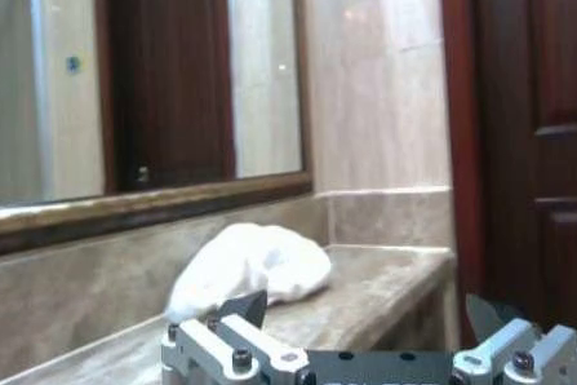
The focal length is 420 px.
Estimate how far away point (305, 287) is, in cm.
81.0
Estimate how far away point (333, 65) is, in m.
1.29
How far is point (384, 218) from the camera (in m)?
1.20
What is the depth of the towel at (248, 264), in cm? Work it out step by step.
Real size ≈ 28.8 cm
Opposite edges: (177, 278), (324, 251)
Size in pixels = √((324 - 177)² + (278 - 251)²) = 149 px
Depth = focal length · real size / size in pixels = 420 · 28.8 / 149 = 81.2 cm
